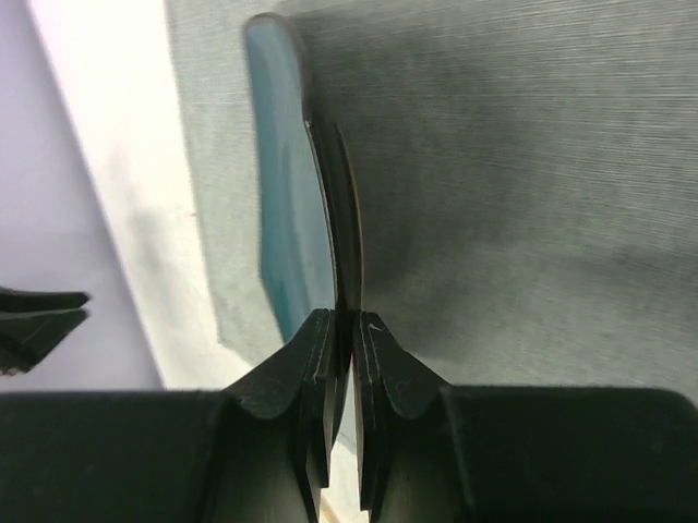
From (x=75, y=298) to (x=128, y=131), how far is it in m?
0.217

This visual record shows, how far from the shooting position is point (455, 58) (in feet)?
0.529

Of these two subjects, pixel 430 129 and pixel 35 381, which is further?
pixel 35 381

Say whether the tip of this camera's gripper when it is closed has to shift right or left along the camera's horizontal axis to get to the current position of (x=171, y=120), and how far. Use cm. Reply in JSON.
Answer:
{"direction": "left", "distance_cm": 15.2}

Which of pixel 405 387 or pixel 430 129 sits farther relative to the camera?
pixel 430 129

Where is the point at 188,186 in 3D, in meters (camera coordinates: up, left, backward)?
(0.068, 0.147, -0.396)

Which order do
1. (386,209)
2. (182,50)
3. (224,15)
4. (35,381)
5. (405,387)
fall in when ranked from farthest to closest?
1. (35,381)
2. (182,50)
3. (224,15)
4. (386,209)
5. (405,387)

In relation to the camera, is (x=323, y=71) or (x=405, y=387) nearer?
(x=405, y=387)

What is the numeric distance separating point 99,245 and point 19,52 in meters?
0.321

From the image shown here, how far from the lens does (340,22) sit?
0.198 metres

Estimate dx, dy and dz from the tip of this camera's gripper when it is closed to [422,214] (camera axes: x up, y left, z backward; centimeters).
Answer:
(4.0, -3.8, -4.7)

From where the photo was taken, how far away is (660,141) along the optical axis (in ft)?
0.400

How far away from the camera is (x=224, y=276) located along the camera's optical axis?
394 mm

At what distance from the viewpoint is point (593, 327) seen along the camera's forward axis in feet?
0.500

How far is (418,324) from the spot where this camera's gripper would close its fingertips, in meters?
0.082

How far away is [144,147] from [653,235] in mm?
460

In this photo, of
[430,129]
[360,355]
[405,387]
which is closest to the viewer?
[405,387]

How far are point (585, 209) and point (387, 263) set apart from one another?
0.101m

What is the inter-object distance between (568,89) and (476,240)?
6.5cm

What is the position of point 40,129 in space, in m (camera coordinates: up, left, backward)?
(0.212, 0.495, -0.687)

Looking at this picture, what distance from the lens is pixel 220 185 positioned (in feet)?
1.127

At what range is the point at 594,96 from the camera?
13.1 centimetres

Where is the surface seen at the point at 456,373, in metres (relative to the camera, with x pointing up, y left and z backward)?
(-0.056, -0.054, -0.210)

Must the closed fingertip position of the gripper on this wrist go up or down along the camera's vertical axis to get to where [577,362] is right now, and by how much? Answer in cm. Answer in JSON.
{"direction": "down", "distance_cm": 2.0}

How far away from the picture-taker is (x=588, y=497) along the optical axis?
28 millimetres

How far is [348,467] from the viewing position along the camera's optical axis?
0.326m

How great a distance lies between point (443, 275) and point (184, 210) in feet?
1.008
